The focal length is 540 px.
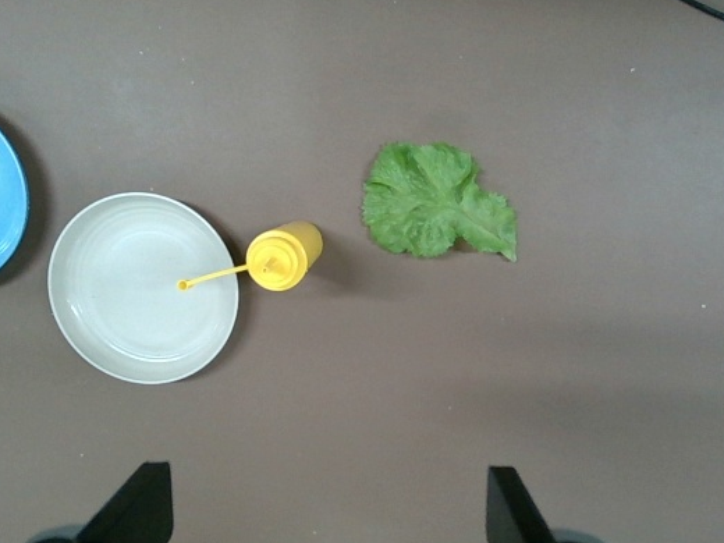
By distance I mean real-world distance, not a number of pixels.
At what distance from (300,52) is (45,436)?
505 mm

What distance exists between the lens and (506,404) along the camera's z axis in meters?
0.572

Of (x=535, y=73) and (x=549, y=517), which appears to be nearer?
(x=535, y=73)

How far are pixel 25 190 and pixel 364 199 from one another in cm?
33.8

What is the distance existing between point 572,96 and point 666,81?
3.56 inches

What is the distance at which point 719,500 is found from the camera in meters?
0.576

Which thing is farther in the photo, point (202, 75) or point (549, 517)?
point (549, 517)

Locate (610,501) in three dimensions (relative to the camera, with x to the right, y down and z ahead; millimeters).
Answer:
(275, 255, 583)

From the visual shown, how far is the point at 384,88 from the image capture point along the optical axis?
53.3 centimetres

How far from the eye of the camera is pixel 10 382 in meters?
0.597

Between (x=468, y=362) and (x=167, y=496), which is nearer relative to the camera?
(x=167, y=496)

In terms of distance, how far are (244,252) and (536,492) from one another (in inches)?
16.20

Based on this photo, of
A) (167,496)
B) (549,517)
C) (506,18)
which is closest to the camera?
(167,496)

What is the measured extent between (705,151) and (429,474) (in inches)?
17.23

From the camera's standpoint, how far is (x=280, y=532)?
60.9cm

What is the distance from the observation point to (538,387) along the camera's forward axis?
0.568 metres

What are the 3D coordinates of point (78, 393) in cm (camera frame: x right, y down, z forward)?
(-31.4, 13.5, 59.5)

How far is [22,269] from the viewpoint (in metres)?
0.577

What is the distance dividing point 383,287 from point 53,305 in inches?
13.36

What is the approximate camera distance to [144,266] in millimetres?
564

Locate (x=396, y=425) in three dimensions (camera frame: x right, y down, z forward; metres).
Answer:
(0.037, 0.167, 0.582)

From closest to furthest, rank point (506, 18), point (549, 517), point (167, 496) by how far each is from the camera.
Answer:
1. point (167, 496)
2. point (506, 18)
3. point (549, 517)

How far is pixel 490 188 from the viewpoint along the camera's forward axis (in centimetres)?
54.2
